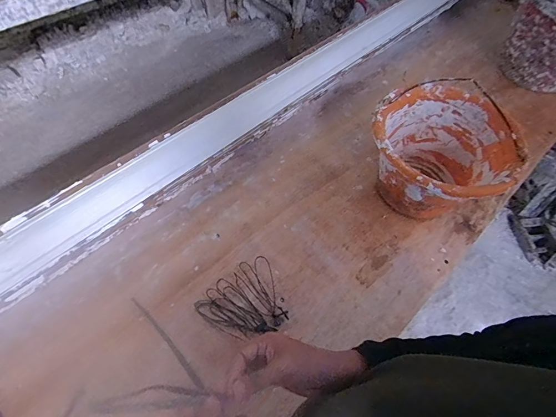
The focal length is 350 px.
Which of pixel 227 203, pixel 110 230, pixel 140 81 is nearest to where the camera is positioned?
pixel 110 230

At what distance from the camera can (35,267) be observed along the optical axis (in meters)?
0.540

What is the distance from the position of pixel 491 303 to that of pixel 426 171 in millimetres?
955

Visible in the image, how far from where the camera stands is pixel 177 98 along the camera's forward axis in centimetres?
217.5

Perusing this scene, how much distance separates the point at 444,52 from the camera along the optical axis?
3.346ft

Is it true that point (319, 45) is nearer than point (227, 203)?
No

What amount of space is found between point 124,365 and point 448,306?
1269 mm

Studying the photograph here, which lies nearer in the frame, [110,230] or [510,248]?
[110,230]

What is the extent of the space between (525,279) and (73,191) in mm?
1655

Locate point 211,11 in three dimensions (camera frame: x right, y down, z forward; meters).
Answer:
(-0.459, -1.362, 2.435)

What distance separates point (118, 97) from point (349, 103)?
166.9 cm

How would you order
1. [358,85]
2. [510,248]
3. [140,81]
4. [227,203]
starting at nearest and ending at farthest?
[227,203] → [358,85] → [510,248] → [140,81]

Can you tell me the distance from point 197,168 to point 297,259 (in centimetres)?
25.3

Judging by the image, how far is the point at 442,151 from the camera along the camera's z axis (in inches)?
28.53

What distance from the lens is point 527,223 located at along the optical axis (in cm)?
154.5

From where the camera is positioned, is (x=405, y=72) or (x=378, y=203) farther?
(x=405, y=72)

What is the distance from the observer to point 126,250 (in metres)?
0.615

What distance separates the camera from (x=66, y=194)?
0.624m

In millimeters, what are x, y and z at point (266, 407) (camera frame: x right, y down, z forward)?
(-16, 282, 498)

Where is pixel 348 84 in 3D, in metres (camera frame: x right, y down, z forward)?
(0.177, -0.312, 0.880)

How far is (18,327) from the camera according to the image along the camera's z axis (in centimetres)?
53.9

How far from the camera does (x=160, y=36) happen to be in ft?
7.736

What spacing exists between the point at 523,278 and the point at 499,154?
1.111 metres
